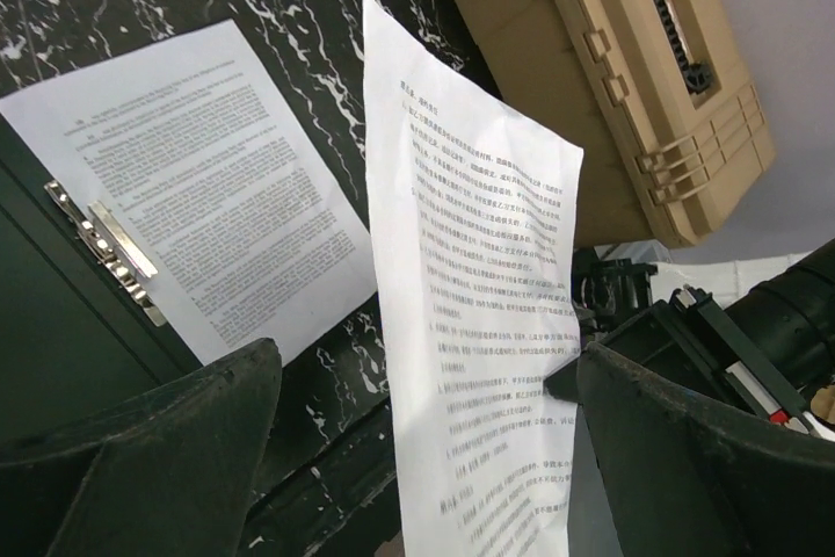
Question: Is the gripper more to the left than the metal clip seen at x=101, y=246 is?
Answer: No.

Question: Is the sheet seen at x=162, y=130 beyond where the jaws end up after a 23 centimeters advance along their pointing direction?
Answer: Yes.

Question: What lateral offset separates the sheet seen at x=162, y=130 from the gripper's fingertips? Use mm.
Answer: Measured sideways from the fingers, the position of the sheet seen at x=162, y=130 is 234 millimeters left.

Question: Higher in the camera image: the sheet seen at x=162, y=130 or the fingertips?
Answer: In the camera image, the sheet seen at x=162, y=130 appears higher than the fingertips.

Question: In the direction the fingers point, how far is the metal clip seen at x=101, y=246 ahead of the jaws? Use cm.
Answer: To be level with the metal clip seen at x=101, y=246, the gripper must still advance 19.3 centimeters.

